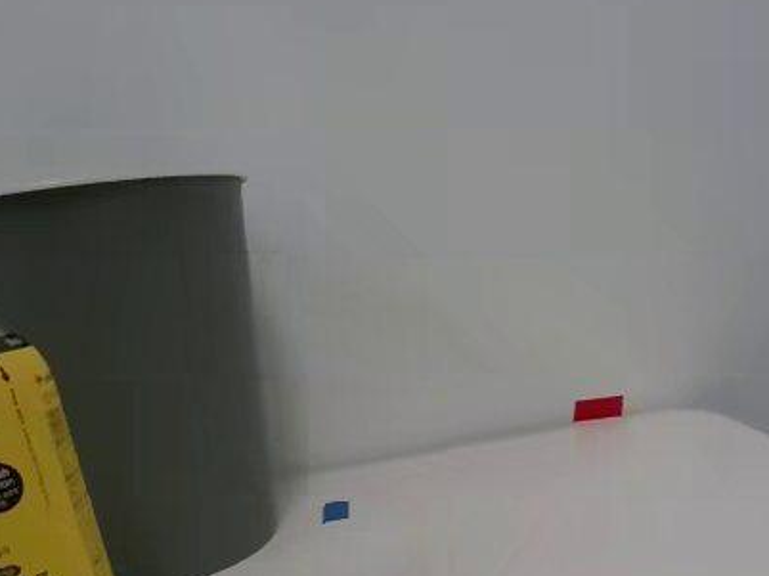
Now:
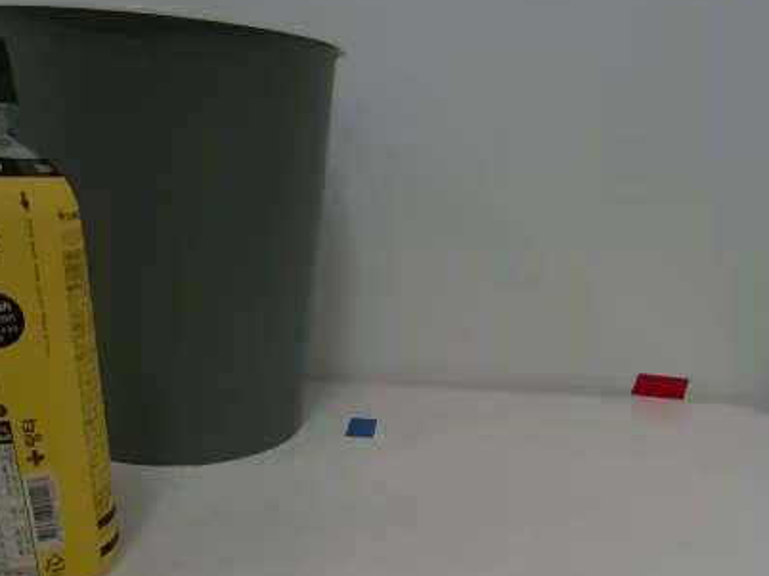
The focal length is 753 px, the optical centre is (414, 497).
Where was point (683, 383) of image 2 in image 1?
[619, 400]
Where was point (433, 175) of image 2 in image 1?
[345, 267]
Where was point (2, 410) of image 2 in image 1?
[16, 570]
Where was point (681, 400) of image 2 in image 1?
[620, 416]
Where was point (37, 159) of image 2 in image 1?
[5, 335]
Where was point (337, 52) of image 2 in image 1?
[240, 180]
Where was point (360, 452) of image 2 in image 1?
[337, 535]
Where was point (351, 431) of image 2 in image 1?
[326, 517]
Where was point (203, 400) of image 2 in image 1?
[185, 520]
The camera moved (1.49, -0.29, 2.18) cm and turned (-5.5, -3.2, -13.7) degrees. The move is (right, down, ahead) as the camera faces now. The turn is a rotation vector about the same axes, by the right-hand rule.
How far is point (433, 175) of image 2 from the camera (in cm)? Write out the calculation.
In image 1: (345, 267)
Lens distortion: small
Corrected for the turn = (345, 267) rotated by (5.5, 3.2, 13.7) degrees = (452, 181)
Disparity in x = 452 − 433 = 19 px
Pixels from centre = 452 − 414 = 38 px
Depth = (focal length × move right − pixels from centre × move ahead) / disparity = (753 × 1.49 − 38 × 2.18) / 19 = (1121.97 − 82.84) / 19 = 1039.13 / 19 = 54.7 cm
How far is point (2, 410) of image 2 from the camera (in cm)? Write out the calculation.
In image 1: (16, 570)
Lens distortion: small
Corrected for the turn = (16, 570) rotated by (5.5, 3.2, 13.7) degrees = (70, 408)
Disparity in x = 70 − 2 = 68 px
Pixels from centre = 70 − 414 = -344 px
Depth = (focal length × move right − pixels from centre × move ahead) / disparity = (753 × 1.49 − (-344) × 2.18) / 68 = (1121.97 − (-749.92)) / 68 = 1871.89 / 68 = 27.5 cm
